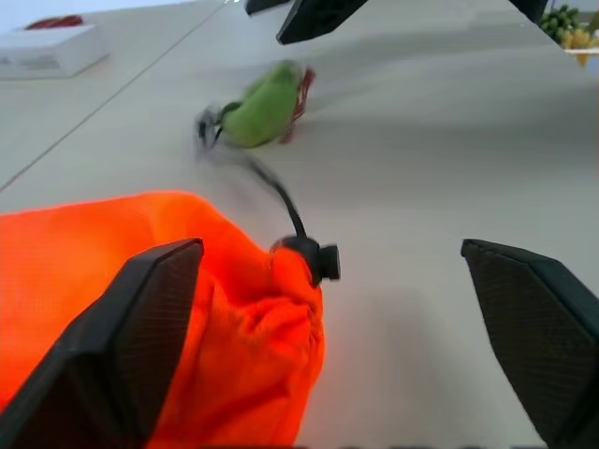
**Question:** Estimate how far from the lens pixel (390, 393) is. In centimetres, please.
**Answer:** 11.0 centimetres.

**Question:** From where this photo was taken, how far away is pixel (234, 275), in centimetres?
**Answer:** 12.1 centimetres.

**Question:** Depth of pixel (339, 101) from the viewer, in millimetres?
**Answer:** 264 millimetres.

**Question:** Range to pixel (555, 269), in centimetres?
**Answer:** 7.2 centimetres.

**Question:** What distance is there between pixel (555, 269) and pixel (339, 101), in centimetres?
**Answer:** 21.6 centimetres.

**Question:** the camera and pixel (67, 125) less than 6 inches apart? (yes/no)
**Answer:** No.

